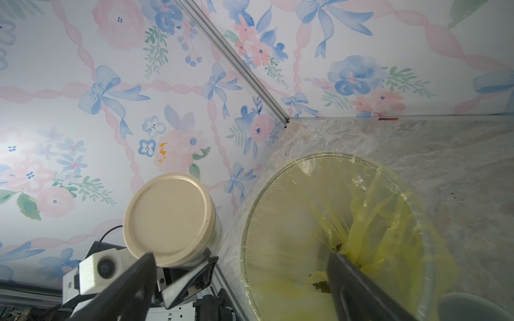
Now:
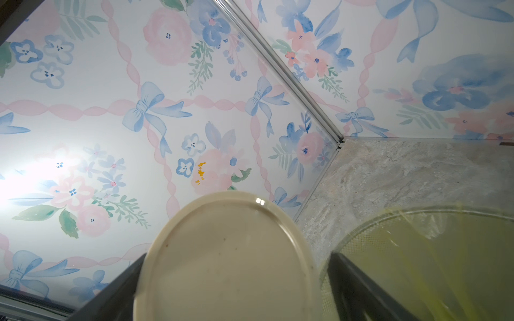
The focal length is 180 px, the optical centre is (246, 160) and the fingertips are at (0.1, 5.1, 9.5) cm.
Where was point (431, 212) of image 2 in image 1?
[309, 158]
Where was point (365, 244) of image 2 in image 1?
[279, 186]
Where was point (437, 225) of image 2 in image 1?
[311, 165]
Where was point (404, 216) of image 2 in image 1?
[297, 163]
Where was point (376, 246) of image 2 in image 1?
[286, 187]
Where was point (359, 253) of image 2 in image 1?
[276, 193]
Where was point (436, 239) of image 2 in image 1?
[311, 174]
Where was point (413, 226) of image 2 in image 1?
[301, 169]
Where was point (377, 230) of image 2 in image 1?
[284, 175]
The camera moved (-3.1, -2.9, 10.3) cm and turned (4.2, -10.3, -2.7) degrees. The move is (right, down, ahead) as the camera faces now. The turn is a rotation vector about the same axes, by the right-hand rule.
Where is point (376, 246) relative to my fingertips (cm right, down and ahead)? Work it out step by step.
Match in image 1: (286, 187)
Lens distortion: small
With the camera's turn undone = (286, 187) rotated by (-4.2, 10.3, 2.7) degrees = (321, 206)
Shift in x = 321 − 376 = -55 px
Pixels from centre = 321 − 246 = 75 px
Depth = (focal length × move right − pixels from centre × move ahead) / shift = (180 × (-3.1) − 75 × 10.3) / (-55) = (-558 − 772.5) / (-55) = -1330.5 / (-55) = 24.2 cm
Right of the camera ≈ 17.7 cm
Down from the camera ≈ 10.8 cm
From the fingertips = (right, down, depth) − fingertips = (17.7, 10.8, 24.2) − (0.1, 5.1, 9.5) = (17.6, 5.7, 14.7) cm
Between the fingers? no
